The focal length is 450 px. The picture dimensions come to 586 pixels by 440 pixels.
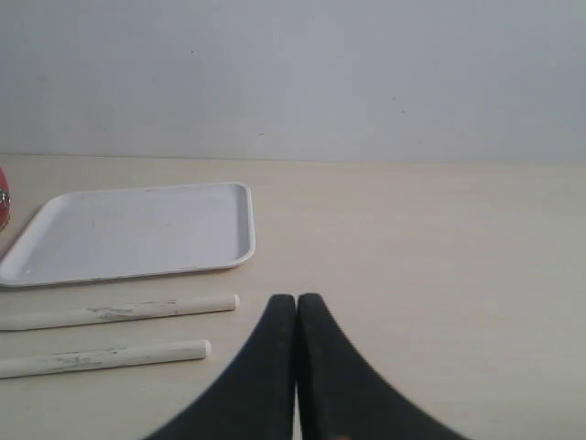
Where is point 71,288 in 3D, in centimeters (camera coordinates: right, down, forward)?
(-21.7, 8.5, 45.1)

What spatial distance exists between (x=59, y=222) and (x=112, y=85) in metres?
0.23

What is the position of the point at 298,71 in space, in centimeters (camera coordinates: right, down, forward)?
(0.9, -18.3, 63.6)

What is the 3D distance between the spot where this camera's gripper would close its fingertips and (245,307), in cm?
30.9

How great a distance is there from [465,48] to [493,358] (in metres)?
0.41

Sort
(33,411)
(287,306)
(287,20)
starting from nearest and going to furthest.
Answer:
(287,306) < (33,411) < (287,20)

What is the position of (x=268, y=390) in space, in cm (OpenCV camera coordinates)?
(-0.4, 3.0, 7.3)

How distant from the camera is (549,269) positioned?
0.46 metres

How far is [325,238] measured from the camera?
517 mm

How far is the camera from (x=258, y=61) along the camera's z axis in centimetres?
63.6

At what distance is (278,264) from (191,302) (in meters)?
0.10

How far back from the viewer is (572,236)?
20.16 inches

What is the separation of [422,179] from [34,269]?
0.50 metres

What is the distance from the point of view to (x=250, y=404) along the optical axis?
0.07m

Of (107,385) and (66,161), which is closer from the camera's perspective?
(107,385)

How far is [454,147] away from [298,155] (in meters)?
0.23

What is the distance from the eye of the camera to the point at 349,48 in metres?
0.61

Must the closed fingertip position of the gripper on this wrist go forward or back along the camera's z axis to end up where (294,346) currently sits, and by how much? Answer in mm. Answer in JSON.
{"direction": "back", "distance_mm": 25}

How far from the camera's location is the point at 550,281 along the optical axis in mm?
444

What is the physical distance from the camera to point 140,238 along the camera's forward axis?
1.713ft

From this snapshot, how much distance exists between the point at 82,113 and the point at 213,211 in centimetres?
30.2

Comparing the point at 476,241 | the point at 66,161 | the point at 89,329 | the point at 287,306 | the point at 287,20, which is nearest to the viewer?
the point at 287,306

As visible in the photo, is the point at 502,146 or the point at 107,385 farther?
the point at 502,146

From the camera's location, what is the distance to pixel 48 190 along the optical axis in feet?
2.11

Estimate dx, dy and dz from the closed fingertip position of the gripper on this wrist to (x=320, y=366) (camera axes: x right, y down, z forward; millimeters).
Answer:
(4, -4, -39)

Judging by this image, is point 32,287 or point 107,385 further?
point 32,287

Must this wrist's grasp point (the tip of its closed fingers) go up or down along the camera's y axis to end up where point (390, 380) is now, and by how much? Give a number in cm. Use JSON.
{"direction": "down", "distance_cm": 10.2}
